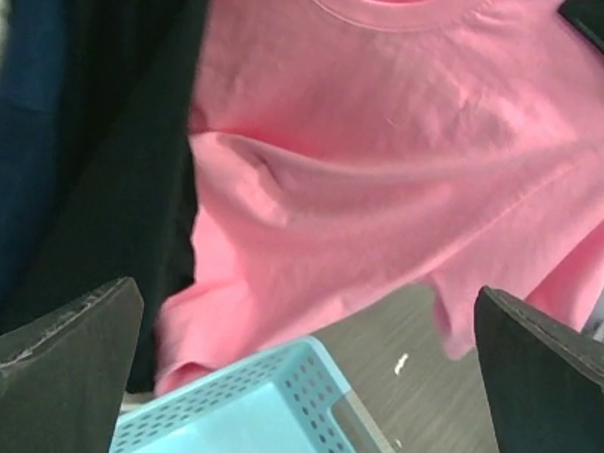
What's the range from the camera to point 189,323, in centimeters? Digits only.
48.4
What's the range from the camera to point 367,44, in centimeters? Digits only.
42.2
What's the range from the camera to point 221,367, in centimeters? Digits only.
49.7
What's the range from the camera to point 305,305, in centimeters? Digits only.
49.0
